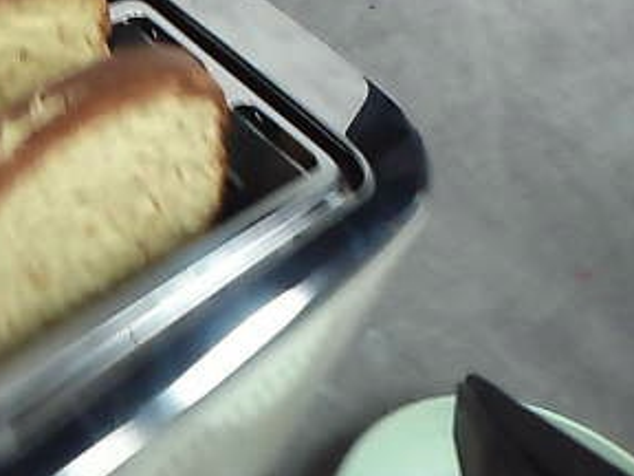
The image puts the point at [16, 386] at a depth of 23.5 centimetres.
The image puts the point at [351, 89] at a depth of 35.9 centimetres.
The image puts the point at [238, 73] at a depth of 34.9 centimetres.
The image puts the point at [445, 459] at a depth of 49.1 centimetres.
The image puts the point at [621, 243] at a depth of 66.5 centimetres.
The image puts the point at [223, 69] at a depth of 34.4 centimetres.
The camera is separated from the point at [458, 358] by 55.2 centimetres.
